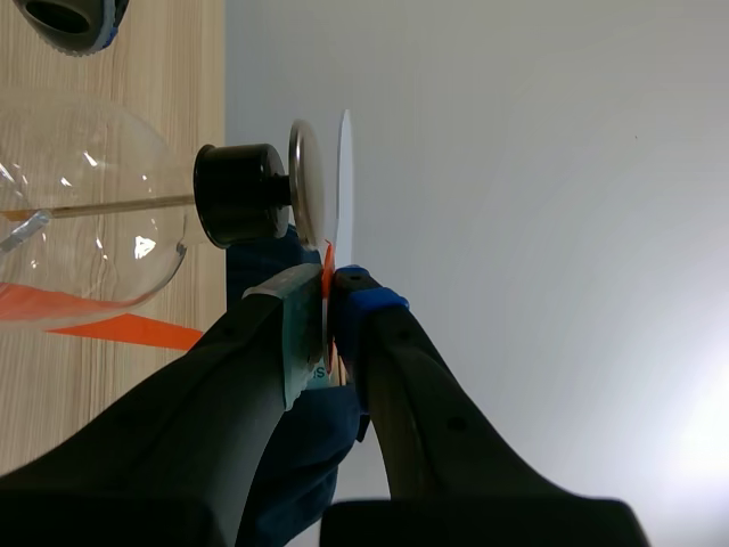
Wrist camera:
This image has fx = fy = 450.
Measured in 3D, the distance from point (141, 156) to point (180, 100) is four inches.
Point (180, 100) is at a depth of sixteen inches.
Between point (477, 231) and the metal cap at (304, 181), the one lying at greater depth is point (477, 231).
